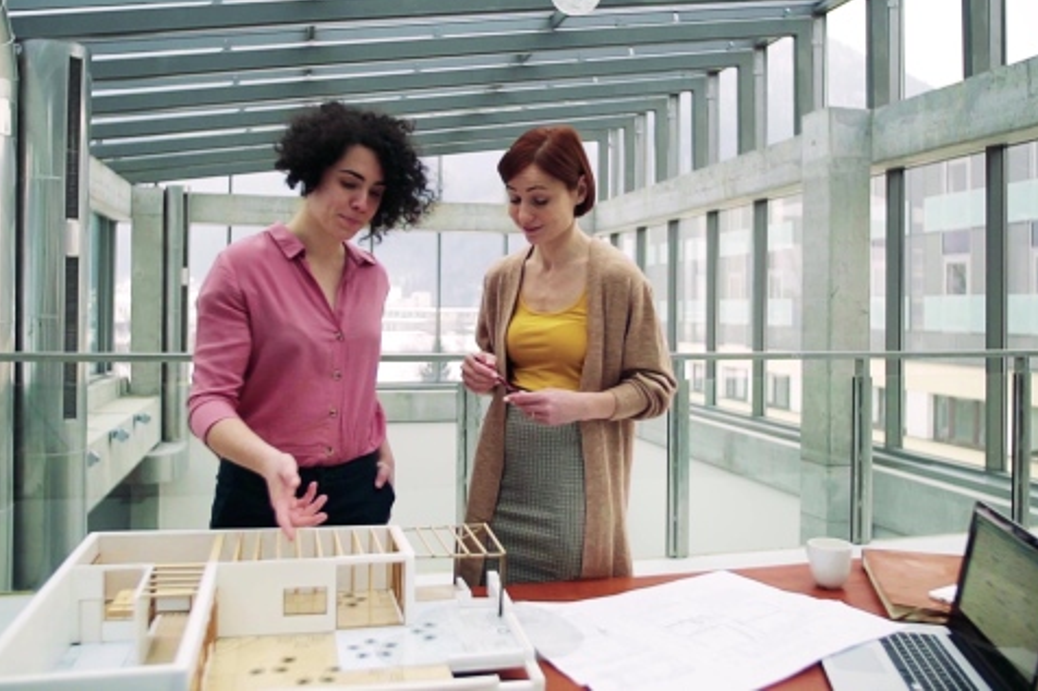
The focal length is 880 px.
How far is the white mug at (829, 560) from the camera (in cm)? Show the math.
Endpoints: (830, 537), (830, 589)
Physical span ≈ 9.8 cm
Span in the image = 589 − 537 = 52 px
Distance from the camera = focal length × physical span / span in the image = 880 × 9.8 / 52 = 165.8 cm
